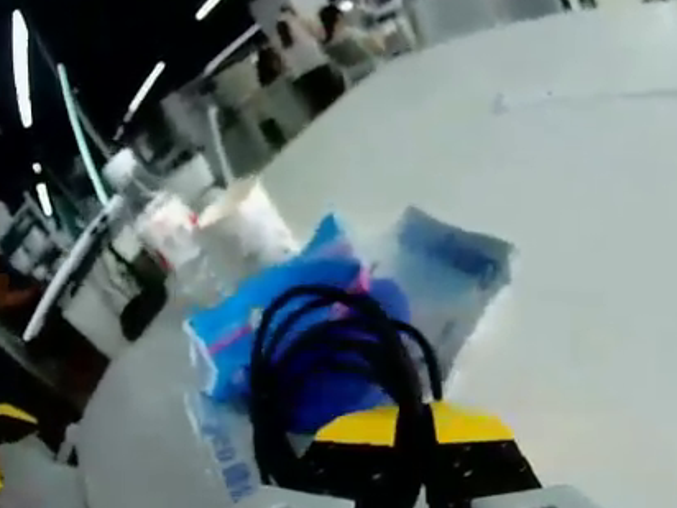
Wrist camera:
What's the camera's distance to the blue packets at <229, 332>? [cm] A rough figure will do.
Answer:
Close to 23 centimeters.
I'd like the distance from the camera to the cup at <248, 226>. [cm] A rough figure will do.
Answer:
The camera is 27 centimeters from the cup at <248, 226>.
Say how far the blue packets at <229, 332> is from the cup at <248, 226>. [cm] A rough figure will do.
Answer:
Roughly 8 centimeters in a straight line.
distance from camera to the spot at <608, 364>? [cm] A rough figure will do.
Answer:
The camera is 11 centimeters from the spot at <608, 364>.
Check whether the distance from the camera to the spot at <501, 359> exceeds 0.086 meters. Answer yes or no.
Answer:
Yes.
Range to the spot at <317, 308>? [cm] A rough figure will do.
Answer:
Its depth is about 18 centimeters.
